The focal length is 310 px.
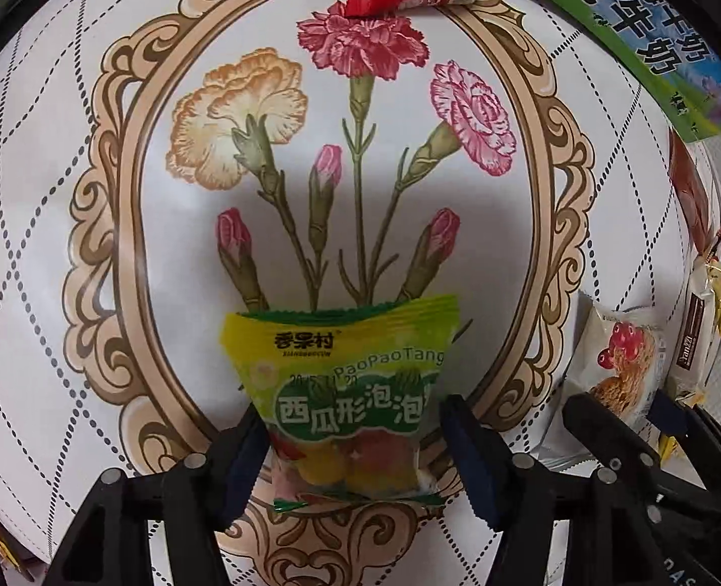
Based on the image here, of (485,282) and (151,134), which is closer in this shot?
(151,134)

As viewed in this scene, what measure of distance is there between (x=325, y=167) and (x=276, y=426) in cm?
7.7

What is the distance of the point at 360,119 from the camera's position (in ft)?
0.272

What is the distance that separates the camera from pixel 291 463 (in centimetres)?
8.7

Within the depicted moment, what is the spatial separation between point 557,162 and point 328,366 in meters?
0.118

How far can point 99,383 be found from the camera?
75 mm

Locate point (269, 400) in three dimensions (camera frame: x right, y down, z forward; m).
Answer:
(-0.026, 0.030, 0.083)

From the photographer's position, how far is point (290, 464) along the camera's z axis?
87 millimetres

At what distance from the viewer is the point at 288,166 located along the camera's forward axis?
8.1cm

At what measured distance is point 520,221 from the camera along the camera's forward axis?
10.1 cm

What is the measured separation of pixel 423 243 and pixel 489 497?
0.248 ft

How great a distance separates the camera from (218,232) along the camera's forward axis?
0.260 ft

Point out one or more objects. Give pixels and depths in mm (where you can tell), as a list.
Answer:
- gum packet (339, 398): 86 mm
- tablecloth (52, 257)

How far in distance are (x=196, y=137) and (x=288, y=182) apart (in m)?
0.032

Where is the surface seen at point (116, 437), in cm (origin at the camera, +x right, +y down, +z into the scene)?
(-8.9, 5.1, 7.8)

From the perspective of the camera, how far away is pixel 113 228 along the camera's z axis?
0.226 feet
